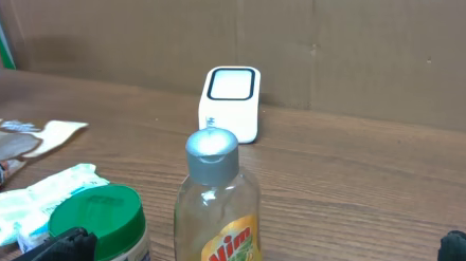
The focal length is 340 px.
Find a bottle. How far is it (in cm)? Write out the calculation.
Location: (218, 249)
Opposite edges: (175, 222), (259, 219)
Apparent size = √((259 - 175)² + (222 - 219)²) = 84 px
Real size ≈ 5.3 cm
Distance = focal length · real size / apparent size = 340 · 5.3 / 84 = 21.5 cm
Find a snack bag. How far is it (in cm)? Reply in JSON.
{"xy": [14, 142], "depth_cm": 52.8}
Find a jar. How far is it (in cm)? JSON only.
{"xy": [103, 210], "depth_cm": 26.2}
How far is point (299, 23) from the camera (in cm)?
59.8
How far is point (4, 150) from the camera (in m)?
0.504
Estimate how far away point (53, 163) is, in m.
0.477
